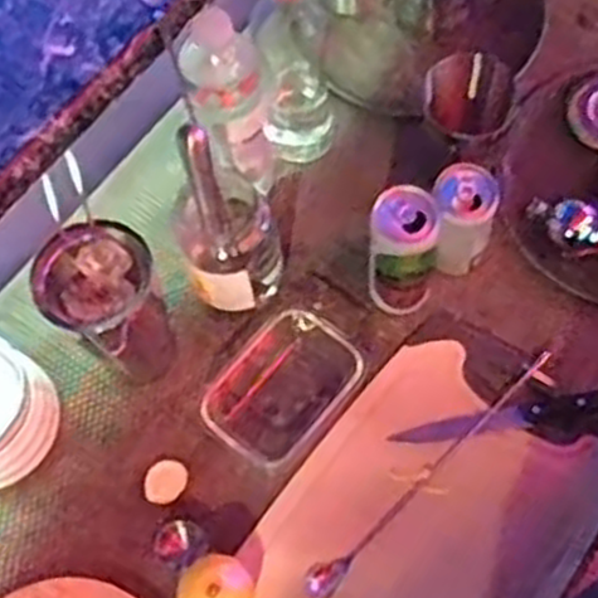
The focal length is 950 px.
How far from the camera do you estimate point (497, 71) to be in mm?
869

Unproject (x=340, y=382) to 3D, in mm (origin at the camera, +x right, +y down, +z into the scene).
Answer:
(39, 77, 879)

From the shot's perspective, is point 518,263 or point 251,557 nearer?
point 251,557

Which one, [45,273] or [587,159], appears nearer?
[45,273]

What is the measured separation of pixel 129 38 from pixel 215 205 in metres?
0.160

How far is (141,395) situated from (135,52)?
0.320 m

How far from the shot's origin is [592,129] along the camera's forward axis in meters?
0.956

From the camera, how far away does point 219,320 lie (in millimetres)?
902

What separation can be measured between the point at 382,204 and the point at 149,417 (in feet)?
0.948

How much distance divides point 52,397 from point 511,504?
41.3 cm

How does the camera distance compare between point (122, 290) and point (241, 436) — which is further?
point (241, 436)

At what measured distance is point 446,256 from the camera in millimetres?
899

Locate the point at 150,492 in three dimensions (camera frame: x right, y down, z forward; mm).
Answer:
(-129, 170, 846)

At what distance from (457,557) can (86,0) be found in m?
0.537

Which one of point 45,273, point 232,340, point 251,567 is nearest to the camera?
point 45,273

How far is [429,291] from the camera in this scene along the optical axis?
901 millimetres

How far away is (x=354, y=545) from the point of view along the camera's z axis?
817 millimetres

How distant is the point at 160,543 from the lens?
2.641 ft

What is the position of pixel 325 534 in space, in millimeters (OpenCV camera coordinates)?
(23, 203, 820)

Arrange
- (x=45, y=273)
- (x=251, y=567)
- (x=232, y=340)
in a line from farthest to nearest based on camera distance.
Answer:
(x=232, y=340), (x=251, y=567), (x=45, y=273)

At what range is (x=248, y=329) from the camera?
0.908 metres

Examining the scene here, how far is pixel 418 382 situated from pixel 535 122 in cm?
29.7

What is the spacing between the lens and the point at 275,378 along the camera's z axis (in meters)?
0.879
